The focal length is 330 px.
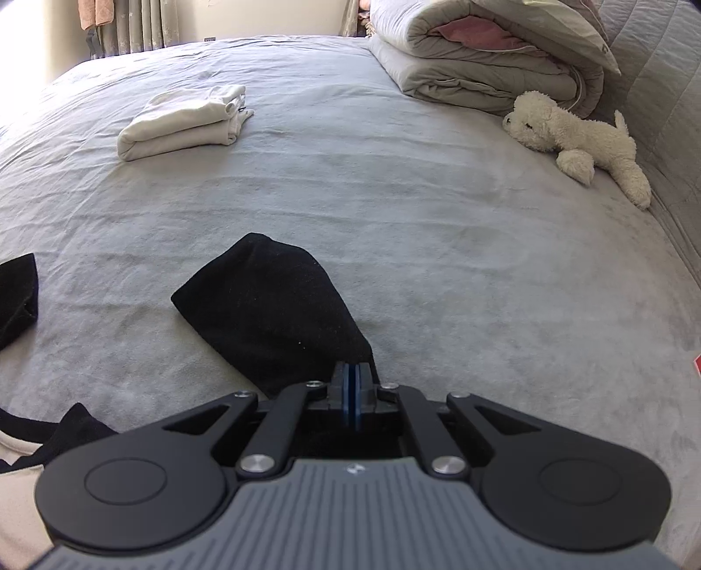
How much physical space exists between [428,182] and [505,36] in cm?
45.9

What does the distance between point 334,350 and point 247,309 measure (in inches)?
2.37

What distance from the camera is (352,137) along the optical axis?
0.411 metres

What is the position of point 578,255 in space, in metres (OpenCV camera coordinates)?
(0.267, -0.042, 0.317)

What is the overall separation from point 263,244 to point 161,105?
1.298 ft

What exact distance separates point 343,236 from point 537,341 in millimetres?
190

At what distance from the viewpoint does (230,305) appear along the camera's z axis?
19.1 cm

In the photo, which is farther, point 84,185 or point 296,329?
point 84,185

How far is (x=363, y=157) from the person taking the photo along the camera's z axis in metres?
0.380

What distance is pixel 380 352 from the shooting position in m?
0.216

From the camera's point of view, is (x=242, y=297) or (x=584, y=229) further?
(x=584, y=229)

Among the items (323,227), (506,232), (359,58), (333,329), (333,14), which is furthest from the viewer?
(333,14)

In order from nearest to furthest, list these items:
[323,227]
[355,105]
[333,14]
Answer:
[323,227] → [355,105] → [333,14]

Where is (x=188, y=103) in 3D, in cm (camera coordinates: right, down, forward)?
(-24.4, -27.8, 38.0)

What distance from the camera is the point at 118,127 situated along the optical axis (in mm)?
414

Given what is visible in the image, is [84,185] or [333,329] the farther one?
[84,185]

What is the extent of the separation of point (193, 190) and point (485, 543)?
14.24 inches

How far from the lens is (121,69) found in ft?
2.494

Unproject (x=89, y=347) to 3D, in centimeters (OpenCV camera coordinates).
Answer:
(-19.9, 4.2, 18.4)

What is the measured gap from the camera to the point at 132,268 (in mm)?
235

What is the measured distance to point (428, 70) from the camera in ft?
1.756

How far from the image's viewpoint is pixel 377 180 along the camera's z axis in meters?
0.350

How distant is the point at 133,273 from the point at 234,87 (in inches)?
13.71
